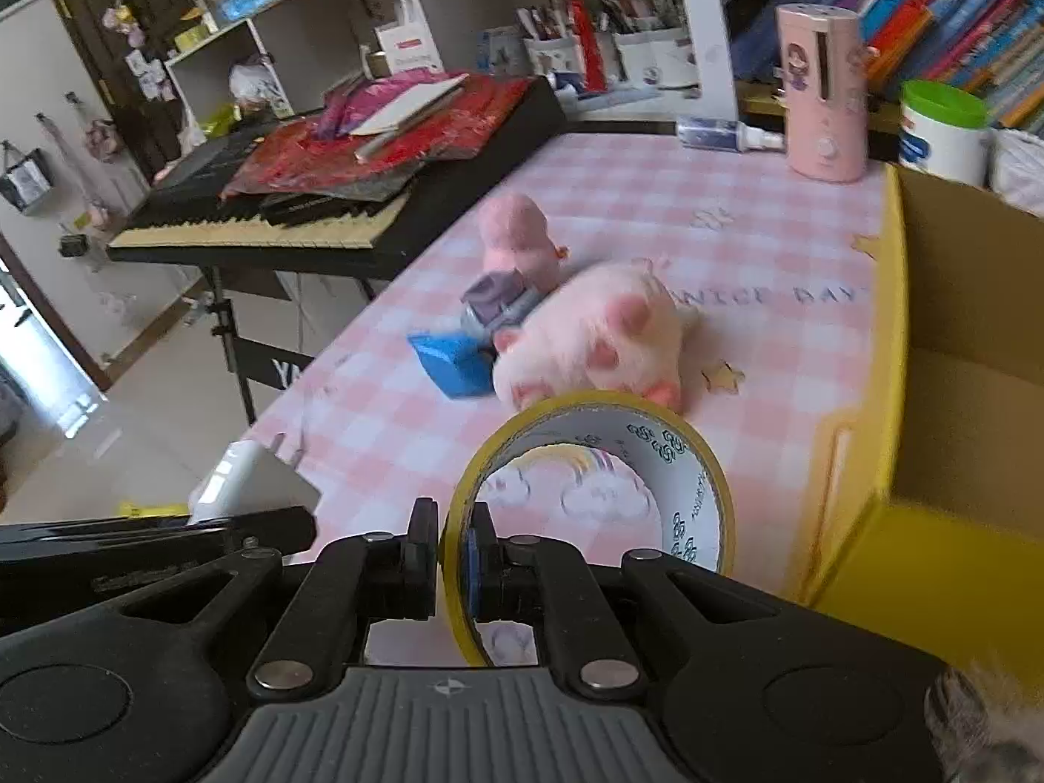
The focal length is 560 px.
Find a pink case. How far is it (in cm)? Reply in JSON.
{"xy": [821, 38], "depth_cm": 31.6}
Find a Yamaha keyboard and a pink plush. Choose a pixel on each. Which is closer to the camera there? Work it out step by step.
Yamaha keyboard: pixel (178, 225), depth ≈ 87.5 cm
Pink plush: pixel (611, 329), depth ≈ 26.7 cm
Depths: 26.7 < 87.5
Answer: pink plush
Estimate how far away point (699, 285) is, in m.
0.365
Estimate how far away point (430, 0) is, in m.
0.687
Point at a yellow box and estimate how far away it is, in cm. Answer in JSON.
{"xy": [908, 526], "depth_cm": 10.6}
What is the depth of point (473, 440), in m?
0.331
